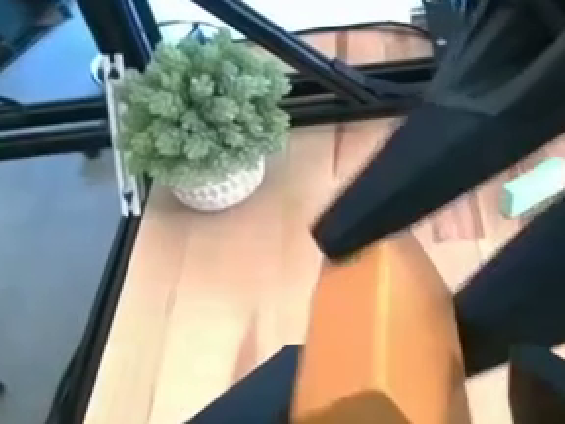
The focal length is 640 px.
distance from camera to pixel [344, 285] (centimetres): 10
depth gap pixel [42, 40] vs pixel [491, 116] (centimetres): 282
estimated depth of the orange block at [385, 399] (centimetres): 8
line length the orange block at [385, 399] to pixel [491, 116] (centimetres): 5
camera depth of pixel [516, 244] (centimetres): 14
